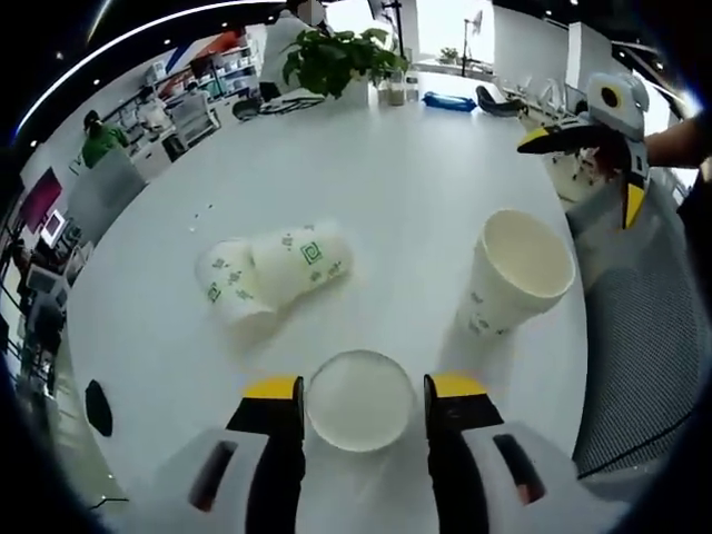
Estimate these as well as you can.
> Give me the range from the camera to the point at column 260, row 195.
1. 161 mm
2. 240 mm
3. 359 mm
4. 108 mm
3
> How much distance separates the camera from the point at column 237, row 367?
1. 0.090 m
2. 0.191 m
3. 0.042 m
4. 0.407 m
2
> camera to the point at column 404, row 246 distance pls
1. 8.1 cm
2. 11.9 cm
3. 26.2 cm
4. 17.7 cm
3
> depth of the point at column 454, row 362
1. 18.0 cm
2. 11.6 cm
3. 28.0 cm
1
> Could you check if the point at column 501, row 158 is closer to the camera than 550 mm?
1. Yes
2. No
1
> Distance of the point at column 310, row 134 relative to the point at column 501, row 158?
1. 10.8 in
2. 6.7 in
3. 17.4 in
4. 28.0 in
3
